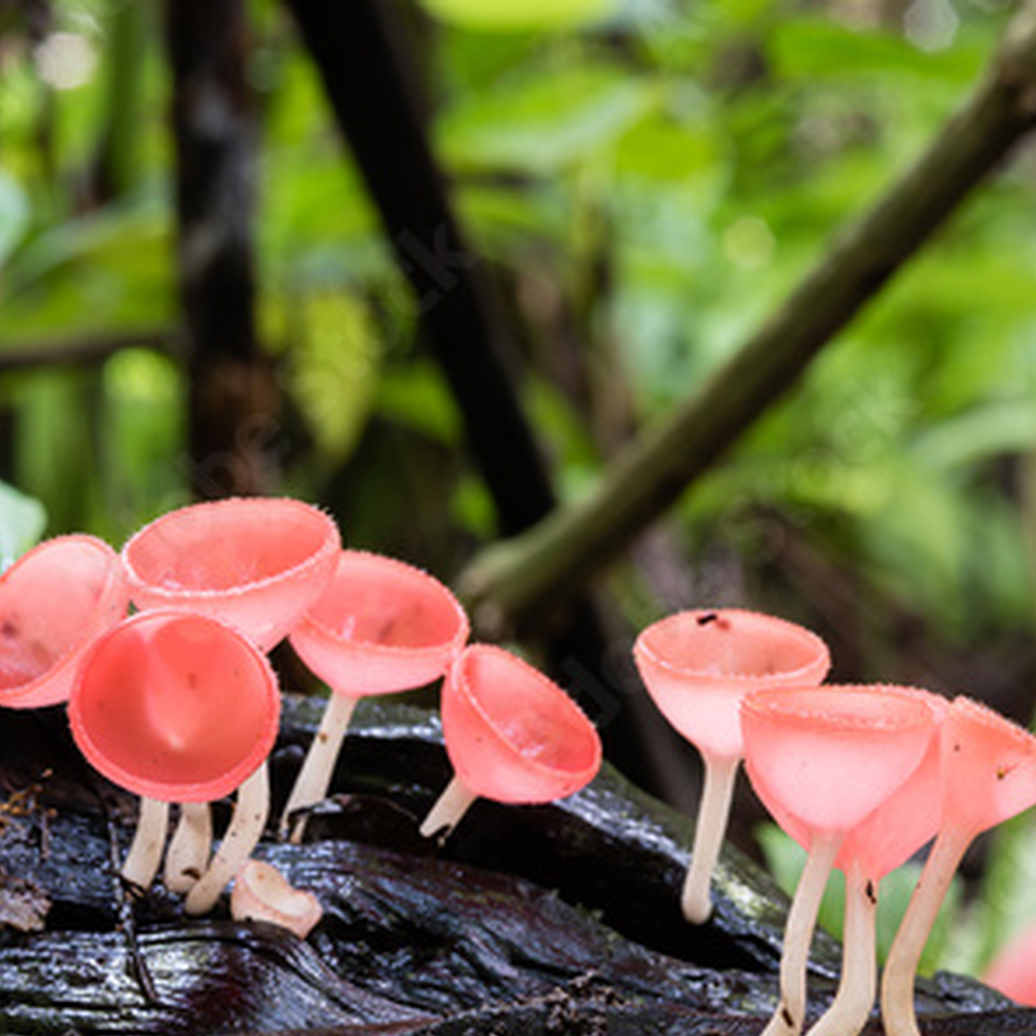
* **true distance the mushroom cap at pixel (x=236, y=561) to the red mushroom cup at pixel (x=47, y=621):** 23 mm
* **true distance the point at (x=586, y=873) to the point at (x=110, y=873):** 63 mm
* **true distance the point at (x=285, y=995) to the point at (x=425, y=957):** 23 mm
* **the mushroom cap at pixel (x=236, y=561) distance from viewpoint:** 291 mm
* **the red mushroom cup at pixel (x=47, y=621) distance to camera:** 288 mm
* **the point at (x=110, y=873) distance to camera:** 302 mm
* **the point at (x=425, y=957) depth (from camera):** 309 mm
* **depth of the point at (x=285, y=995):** 292 mm
